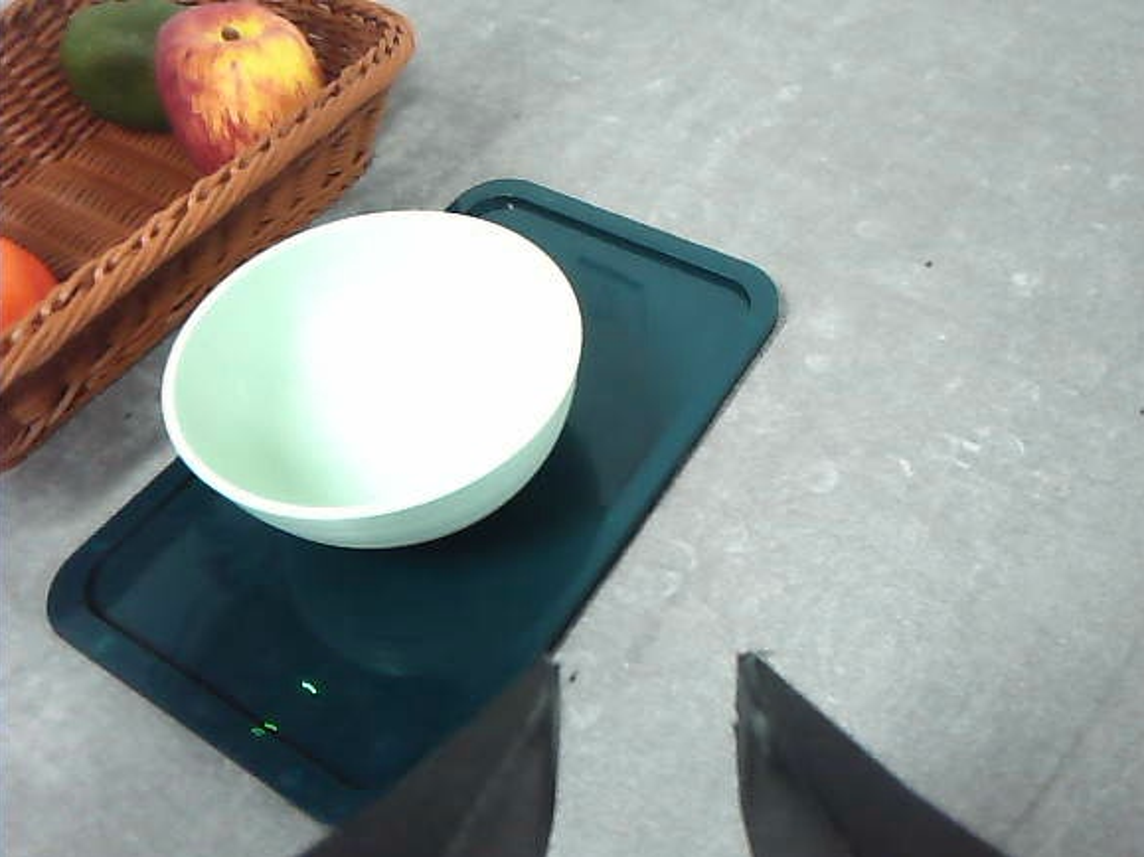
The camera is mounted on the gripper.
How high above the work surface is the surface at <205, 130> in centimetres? 4.9 centimeters
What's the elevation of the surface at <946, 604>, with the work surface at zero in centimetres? 0.0 centimeters
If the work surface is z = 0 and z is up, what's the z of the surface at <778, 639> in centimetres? 0.0 centimeters
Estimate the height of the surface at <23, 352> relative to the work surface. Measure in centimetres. 5.9 centimeters
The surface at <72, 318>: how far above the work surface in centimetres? 5.6 centimeters
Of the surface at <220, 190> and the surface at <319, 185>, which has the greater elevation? the surface at <220, 190>
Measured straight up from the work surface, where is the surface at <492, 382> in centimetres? 2.1 centimeters
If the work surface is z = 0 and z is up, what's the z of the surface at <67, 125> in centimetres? 1.6 centimeters
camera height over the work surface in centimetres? 27.8 centimeters
